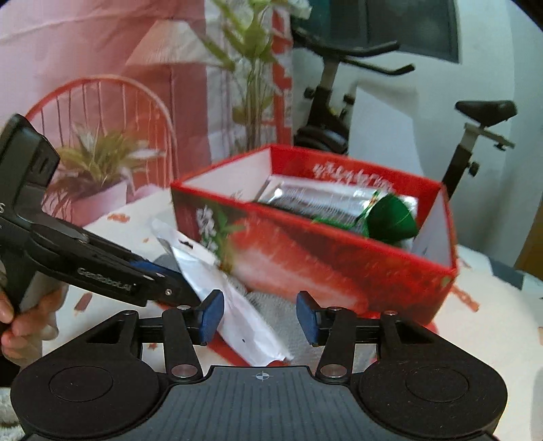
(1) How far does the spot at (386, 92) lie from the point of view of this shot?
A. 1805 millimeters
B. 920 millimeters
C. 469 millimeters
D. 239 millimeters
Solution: B.
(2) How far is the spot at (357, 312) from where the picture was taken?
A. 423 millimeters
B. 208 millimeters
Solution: B.
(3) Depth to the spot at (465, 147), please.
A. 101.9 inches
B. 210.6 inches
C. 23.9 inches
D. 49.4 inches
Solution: C.
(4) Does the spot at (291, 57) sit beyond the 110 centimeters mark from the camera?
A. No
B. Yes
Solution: A.
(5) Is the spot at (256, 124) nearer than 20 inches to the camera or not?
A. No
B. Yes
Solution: A.
